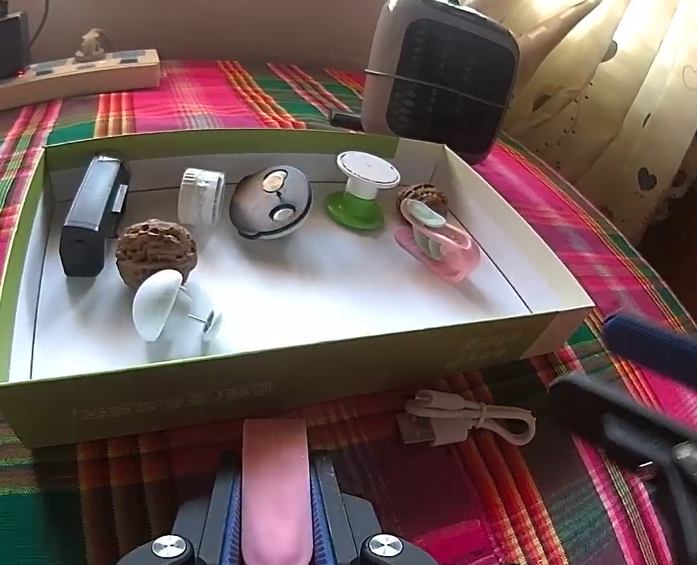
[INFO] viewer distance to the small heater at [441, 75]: 0.293 m.
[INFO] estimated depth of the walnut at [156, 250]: 0.144 m.
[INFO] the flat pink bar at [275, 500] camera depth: 0.092 m.
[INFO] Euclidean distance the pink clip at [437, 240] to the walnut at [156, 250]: 0.133 m.
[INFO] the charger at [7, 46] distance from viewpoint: 0.260 m.
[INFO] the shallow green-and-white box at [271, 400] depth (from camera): 0.128 m.
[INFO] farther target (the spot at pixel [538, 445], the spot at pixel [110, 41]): The spot at pixel [110, 41].
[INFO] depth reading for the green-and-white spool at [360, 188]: 0.218 m.
